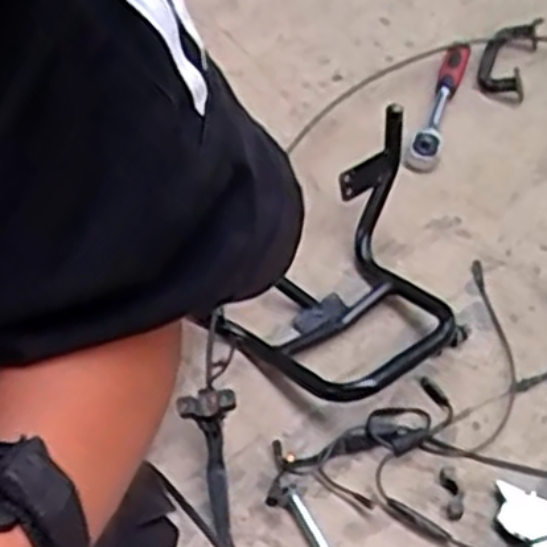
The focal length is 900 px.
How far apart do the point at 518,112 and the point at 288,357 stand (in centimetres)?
46.1

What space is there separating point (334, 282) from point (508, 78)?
354 mm

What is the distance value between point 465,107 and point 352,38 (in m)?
0.182

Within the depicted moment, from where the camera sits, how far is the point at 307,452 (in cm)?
83.9

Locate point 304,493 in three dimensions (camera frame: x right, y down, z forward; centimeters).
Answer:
(2.8, 19.9, 80.0)

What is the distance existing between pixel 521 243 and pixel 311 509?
391 millimetres

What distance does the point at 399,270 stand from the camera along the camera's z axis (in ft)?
3.130

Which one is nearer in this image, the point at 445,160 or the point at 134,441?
the point at 134,441

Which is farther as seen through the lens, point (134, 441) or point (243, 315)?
point (243, 315)

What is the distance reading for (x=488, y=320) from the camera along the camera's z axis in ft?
3.003

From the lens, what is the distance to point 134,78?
0.288 m

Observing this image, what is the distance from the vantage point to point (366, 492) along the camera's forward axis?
0.799m

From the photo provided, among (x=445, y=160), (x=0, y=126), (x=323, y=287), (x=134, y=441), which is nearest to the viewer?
(x=0, y=126)

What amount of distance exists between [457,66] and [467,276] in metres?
0.301

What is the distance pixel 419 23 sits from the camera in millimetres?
1197

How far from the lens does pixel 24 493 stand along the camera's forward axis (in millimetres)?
254

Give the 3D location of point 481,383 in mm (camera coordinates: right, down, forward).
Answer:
(207, 109, 876)

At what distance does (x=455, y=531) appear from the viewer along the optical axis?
0.774m

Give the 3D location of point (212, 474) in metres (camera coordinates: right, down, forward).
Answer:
(-0.055, 0.179, 0.793)

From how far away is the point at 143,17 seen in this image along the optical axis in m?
0.293

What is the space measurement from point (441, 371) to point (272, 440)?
18.4cm

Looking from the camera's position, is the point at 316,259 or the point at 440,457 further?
the point at 316,259

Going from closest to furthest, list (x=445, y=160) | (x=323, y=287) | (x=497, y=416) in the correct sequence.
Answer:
(x=497, y=416) < (x=323, y=287) < (x=445, y=160)
